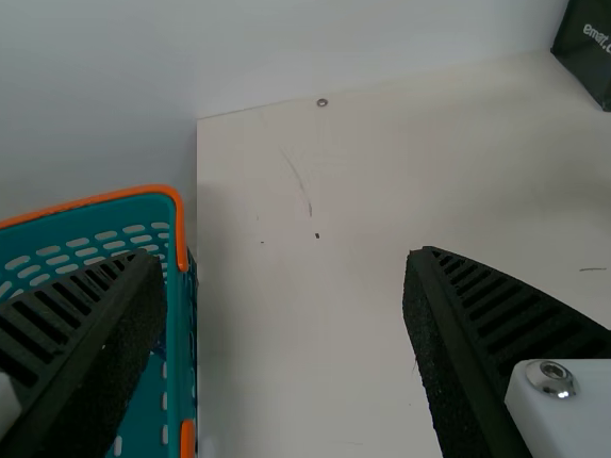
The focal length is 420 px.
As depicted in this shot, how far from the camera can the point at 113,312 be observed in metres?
0.092

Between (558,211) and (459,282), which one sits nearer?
(459,282)

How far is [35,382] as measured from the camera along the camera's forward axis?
7.4cm

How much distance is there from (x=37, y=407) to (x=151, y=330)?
42mm

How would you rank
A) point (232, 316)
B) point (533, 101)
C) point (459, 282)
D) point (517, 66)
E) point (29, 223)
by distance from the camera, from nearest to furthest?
point (459, 282) < point (232, 316) < point (29, 223) < point (533, 101) < point (517, 66)

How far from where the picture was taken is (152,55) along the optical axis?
48.3cm

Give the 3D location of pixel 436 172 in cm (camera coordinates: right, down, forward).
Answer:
(14.5, -6.3, 45.5)

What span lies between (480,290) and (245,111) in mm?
506

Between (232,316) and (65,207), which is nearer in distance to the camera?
(232,316)

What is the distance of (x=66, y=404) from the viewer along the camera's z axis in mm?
70

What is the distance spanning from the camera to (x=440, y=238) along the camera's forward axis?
410 mm

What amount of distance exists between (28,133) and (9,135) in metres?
0.024

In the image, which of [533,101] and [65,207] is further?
[533,101]

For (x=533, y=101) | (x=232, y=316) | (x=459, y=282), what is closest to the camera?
(x=459, y=282)

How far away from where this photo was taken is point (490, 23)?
19.84 inches

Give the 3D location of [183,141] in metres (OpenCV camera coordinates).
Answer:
(-0.173, -0.125, 0.590)

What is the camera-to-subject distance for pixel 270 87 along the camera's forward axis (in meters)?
0.540

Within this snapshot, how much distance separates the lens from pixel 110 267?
0.106 metres

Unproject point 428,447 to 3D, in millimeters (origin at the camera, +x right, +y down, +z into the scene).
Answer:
(93, 166, 313)

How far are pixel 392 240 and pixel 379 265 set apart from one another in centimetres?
3.1

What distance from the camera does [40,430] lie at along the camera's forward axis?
6.5 centimetres

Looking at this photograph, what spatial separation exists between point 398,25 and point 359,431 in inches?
17.42

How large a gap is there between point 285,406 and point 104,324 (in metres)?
0.287
